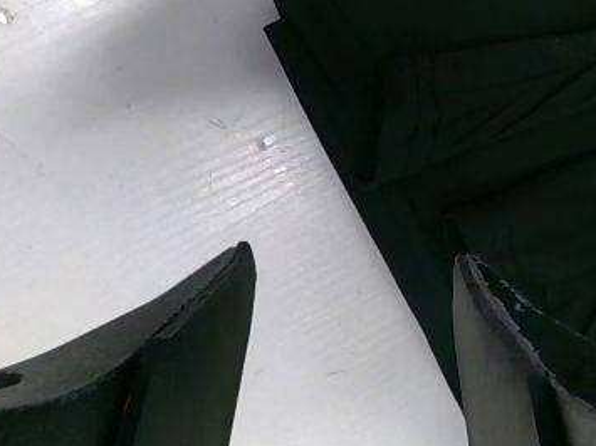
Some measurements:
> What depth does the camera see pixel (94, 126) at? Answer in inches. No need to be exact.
8 in
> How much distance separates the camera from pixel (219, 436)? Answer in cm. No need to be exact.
12 cm
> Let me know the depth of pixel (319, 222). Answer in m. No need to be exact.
0.23 m
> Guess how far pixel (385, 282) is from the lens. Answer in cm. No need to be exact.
25 cm
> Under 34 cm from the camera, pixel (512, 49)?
Yes
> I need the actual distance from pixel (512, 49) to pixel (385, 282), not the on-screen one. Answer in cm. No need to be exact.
10 cm
